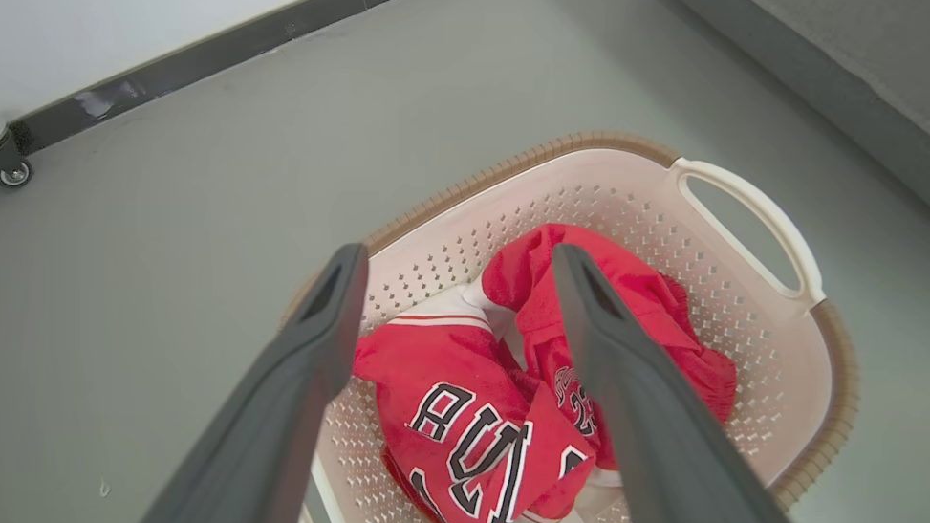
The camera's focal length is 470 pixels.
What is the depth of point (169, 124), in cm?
57.6
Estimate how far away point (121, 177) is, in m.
0.541
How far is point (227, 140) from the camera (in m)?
0.558
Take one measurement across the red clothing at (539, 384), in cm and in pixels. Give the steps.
Actual size ≈ 18.2 cm
Opposite edges: (471, 283), (608, 486)
Apparent size = √((608 - 471)² + (486 - 283)²) = 245 px
